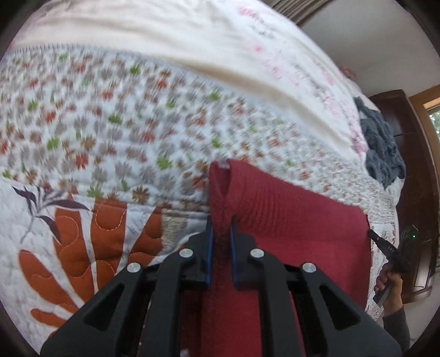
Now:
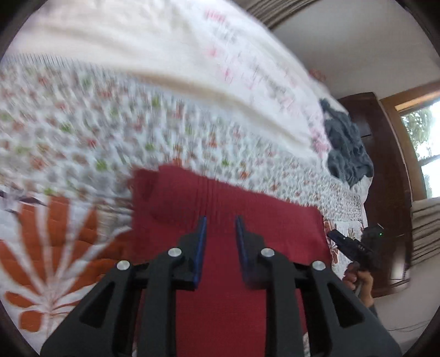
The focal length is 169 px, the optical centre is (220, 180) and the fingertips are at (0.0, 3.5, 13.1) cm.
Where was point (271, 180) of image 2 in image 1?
[323, 181]
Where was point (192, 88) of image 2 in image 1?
[247, 82]
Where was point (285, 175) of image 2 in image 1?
[334, 176]
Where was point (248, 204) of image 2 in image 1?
[307, 205]
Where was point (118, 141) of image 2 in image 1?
[179, 136]
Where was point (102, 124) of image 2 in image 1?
[160, 116]
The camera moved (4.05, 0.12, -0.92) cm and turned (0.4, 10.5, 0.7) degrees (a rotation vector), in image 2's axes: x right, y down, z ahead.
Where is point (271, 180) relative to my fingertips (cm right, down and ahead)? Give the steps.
In image 1: (323, 181)
Lens distortion: too large to triangulate
Estimated depth ≈ 29.2 cm
Right of the camera = (x - centre x) · depth / focal length = (271 - 220) · 29.2 / 169 = 8.8 cm
Down from the camera = (y - centre y) · depth / focal length = (180 - 180) · 29.2 / 169 = 0.0 cm
Offset = (right, down, depth) - fingertips = (8.8, 0.0, 29.2) - (0.0, 3.5, 13.1) = (8.8, -3.5, 16.1) cm
If I closed now, would that point be between the fingertips? no
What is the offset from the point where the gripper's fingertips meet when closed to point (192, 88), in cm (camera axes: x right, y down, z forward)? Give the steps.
In image 1: (247, 82)
Lens distortion: too large to triangulate
Estimated depth ≈ 22.0 cm
Right of the camera ≈ -4.2 cm
Down from the camera ≈ -13.7 cm
Offset = (right, down, depth) - fingertips = (-4.2, -13.7, 22.0) - (0.0, 3.5, 13.1) = (-4.2, -17.2, 8.9) cm
If I closed now, would that point be between the fingertips? no
